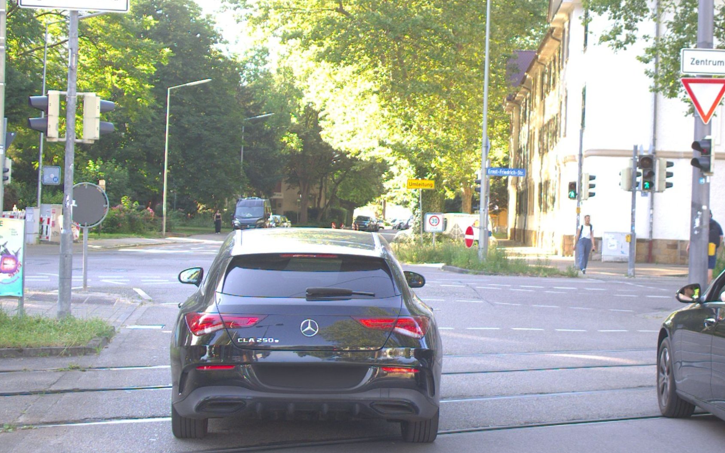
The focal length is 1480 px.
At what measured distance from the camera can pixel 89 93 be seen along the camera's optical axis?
5900 cm

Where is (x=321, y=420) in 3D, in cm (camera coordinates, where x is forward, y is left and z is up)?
(912, 25, -119)

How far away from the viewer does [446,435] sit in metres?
9.06

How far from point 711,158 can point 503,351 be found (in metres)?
35.4

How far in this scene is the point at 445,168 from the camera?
60.0 metres

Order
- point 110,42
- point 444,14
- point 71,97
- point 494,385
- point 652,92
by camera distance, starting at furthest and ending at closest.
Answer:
point 110,42 > point 71,97 > point 444,14 > point 652,92 > point 494,385

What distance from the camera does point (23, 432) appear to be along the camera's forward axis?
9.99 m

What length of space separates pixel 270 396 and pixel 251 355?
28cm

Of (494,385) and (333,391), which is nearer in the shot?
(333,391)

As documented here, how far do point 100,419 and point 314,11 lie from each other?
50.2m

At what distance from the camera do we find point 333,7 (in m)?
64.6

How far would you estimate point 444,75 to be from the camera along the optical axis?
5510 cm

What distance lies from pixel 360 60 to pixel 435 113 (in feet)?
13.5

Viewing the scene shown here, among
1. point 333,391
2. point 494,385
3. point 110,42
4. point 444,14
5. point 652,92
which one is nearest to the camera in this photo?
point 333,391

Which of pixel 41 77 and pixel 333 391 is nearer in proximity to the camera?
pixel 333 391

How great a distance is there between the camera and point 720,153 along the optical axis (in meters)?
50.7

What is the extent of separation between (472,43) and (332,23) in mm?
7346

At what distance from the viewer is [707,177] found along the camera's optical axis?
50876mm

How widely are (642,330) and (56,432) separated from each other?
12299 mm

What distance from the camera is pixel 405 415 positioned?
29.2ft

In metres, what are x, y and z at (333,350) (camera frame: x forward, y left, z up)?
(8.80, 0.17, -0.73)

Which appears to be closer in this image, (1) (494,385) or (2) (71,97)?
(1) (494,385)

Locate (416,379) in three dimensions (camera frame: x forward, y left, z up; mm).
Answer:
(8879, -324, -912)
